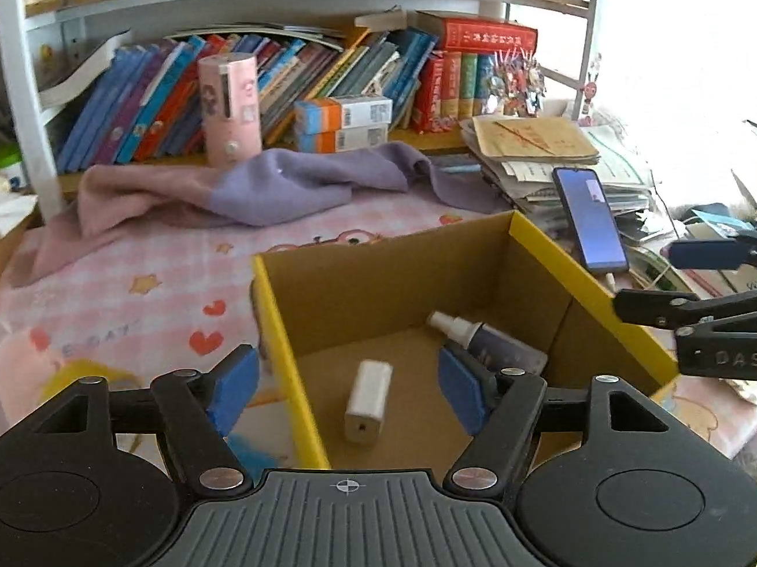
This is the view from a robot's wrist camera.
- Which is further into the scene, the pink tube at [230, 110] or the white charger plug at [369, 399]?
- the pink tube
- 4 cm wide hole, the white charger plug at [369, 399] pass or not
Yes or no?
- yes
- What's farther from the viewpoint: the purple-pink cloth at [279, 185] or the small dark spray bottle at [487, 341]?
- the purple-pink cloth
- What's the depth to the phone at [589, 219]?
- 51 cm
